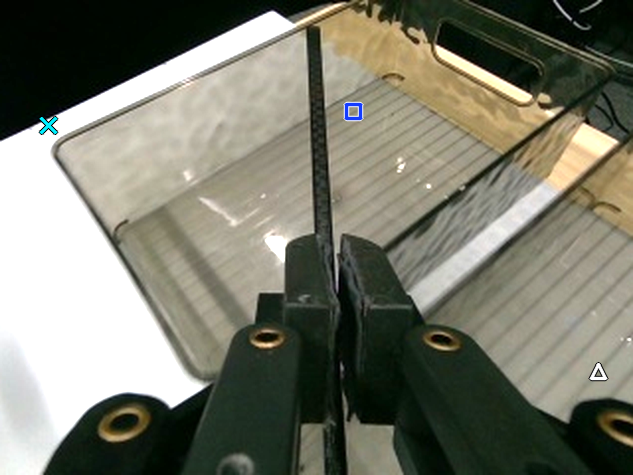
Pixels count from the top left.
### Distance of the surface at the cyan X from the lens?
It's 33.6 cm away.

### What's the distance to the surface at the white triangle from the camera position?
Its depth is about 22.0 cm.

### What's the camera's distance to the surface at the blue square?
The depth is 33.2 cm.

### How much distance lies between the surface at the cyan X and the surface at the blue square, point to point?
Roughly 24.7 cm.

